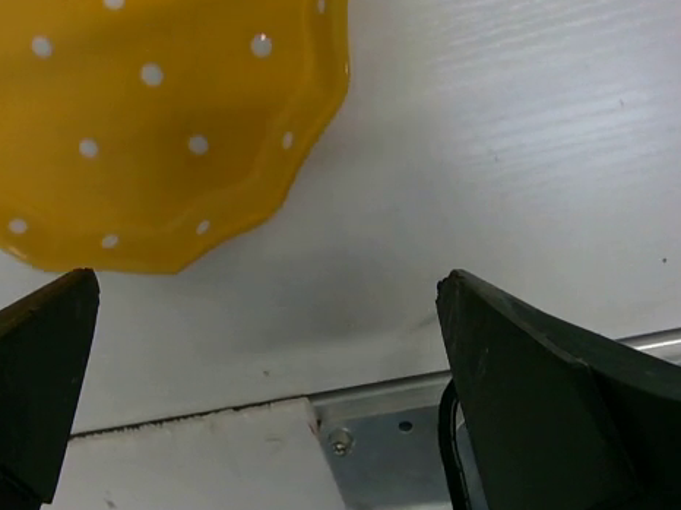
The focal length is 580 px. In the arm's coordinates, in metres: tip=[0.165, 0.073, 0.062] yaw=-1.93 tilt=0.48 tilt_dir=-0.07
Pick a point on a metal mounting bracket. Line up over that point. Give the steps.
Metal mounting bracket: pixel (427, 439)
Spot straight below the gripper: (293, 192)
Gap right in the image ≈ 0.060 m
Gap up in the image ≈ -0.119 m
Image right, in the arm's axes = (cos(yaw), sin(yaw)) = (cos(-1.93), sin(-1.93)) = (-0.352, -0.936)
Image up, in the arm's axes = (-sin(yaw), cos(yaw)) = (0.936, -0.352)
Move = gap right * image right + gap up * image up = 0.060 * (-0.352, -0.936) + (-0.119) * (0.936, -0.352) = (-0.133, -0.014) m
Target = tip + move = (0.165, 0.073) + (-0.133, -0.014) = (0.032, 0.059) m
Length of the move = sqrt((-0.133)^2 + (-0.014)^2) = 0.134 m
Lined up before the move (within 0.02 m)? 0.134 >= 0.02, so no
